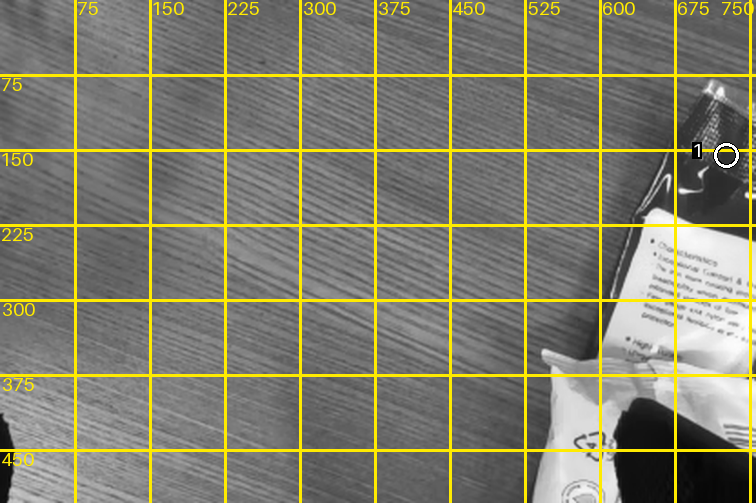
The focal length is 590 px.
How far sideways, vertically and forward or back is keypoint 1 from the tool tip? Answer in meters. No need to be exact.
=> In the end effector's own frame, reaching keypoint 1 takes a move of 0.14 m right, 0.01 m up and 0.12 m forward.
